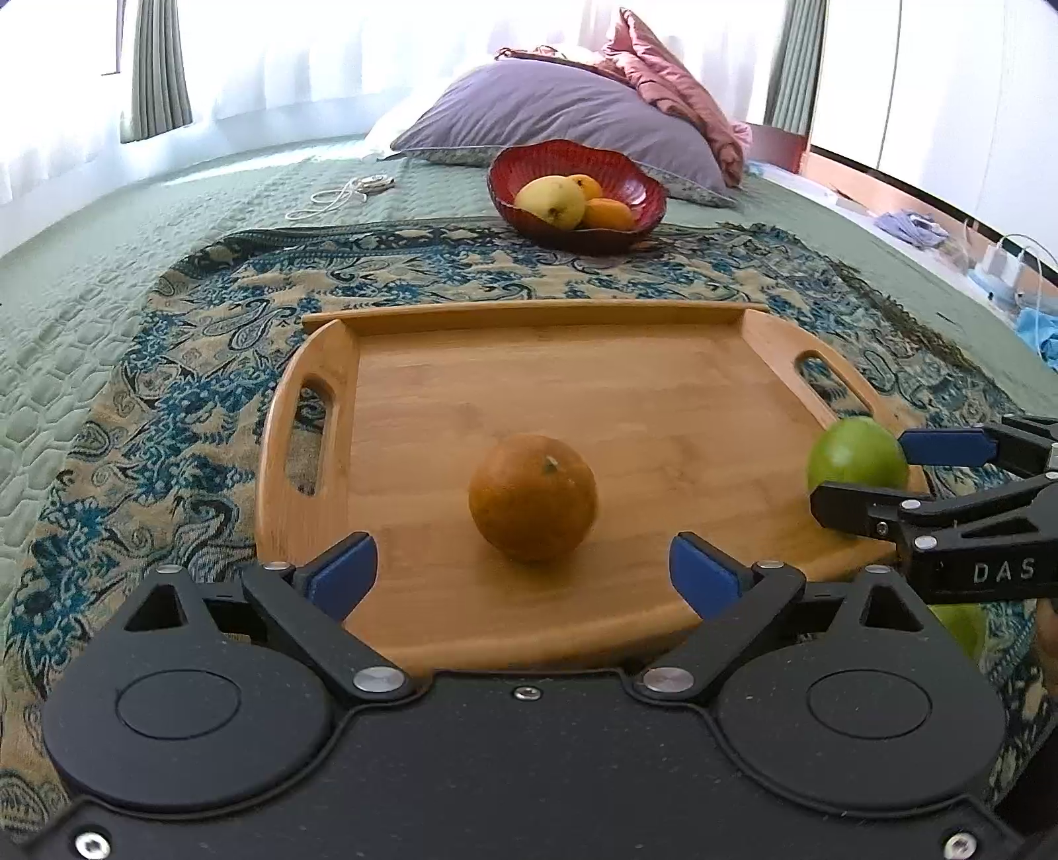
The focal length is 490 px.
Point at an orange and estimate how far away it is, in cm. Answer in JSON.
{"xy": [532, 497], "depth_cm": 18.3}
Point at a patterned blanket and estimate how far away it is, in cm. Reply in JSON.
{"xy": [198, 397], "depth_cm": 27.5}
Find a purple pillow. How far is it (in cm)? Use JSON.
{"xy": [569, 112], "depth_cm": 82.9}
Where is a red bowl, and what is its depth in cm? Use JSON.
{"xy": [635, 191], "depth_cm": 57.4}
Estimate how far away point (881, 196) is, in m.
1.115
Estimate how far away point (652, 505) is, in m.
0.235
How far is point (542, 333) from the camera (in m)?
0.351
